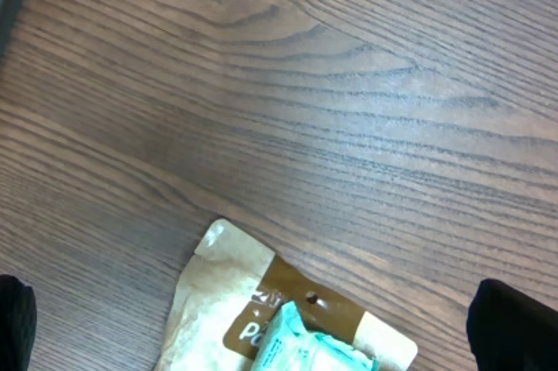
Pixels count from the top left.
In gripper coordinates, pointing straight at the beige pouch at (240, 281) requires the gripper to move down.
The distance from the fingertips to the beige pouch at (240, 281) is 18 cm.
